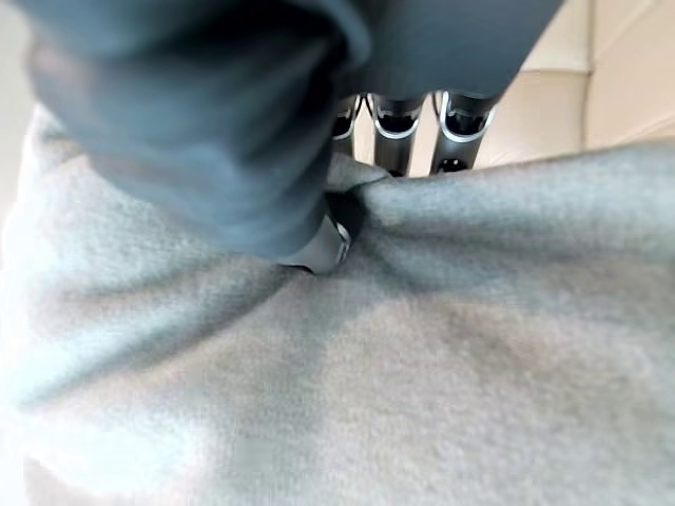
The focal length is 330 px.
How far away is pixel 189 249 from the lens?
0.094m

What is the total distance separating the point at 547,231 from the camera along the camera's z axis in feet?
0.297

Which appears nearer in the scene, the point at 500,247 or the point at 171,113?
the point at 171,113

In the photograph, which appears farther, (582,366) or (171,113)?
(582,366)

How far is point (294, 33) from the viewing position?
5.1 cm

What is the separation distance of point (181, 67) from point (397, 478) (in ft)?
0.316

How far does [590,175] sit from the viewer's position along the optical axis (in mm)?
85

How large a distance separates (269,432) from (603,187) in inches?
4.20

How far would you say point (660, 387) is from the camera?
86mm

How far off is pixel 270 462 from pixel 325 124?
82mm

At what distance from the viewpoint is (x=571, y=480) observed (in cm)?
8.3

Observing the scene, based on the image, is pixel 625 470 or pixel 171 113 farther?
pixel 625 470

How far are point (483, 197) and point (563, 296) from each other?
0.036m

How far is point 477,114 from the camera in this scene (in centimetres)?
8.9

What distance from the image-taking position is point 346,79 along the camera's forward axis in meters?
0.062

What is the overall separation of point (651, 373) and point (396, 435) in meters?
0.069

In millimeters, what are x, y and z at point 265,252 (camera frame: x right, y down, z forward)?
(-14, -4, 84)

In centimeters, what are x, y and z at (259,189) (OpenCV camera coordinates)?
(-1.3, -1.6, 6.7)

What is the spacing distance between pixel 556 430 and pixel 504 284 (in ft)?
0.129

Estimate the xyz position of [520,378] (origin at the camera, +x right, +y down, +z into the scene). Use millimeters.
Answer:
(53, 29, 89)

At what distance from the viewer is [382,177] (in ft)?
0.331
